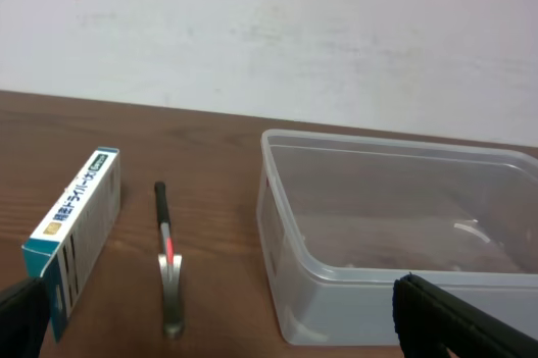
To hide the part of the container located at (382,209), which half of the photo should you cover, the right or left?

right

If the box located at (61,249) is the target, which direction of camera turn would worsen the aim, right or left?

right

